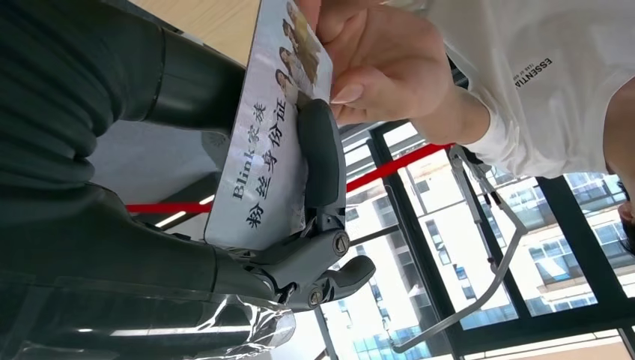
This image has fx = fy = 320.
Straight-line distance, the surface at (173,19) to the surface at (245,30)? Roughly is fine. 10cm.
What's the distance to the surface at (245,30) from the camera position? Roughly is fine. 47cm.
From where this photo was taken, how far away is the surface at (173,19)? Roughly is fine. 40cm.
